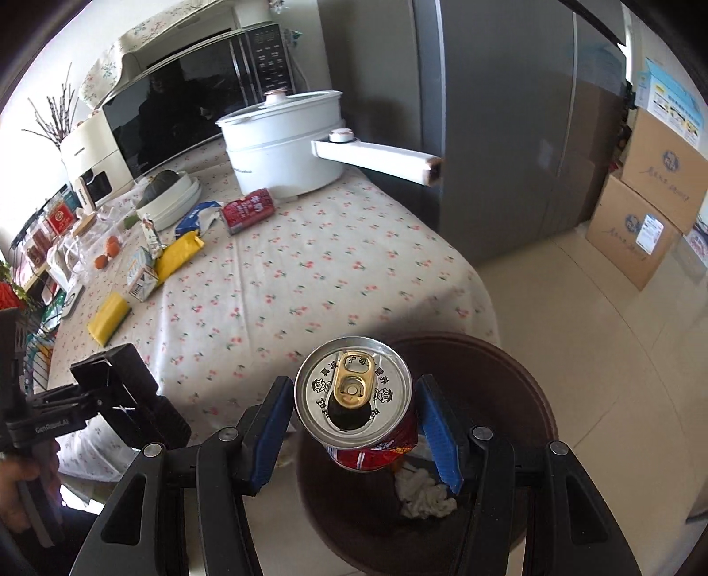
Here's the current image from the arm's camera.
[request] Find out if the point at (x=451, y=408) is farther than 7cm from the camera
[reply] yes
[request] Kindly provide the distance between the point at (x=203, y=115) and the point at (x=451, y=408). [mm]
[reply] approximately 708mm
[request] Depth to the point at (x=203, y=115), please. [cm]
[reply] approximately 43.2cm
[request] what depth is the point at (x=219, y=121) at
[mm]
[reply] approximately 340mm
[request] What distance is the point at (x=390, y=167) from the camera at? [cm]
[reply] approximately 31.7cm
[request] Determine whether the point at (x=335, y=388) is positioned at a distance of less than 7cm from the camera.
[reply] no
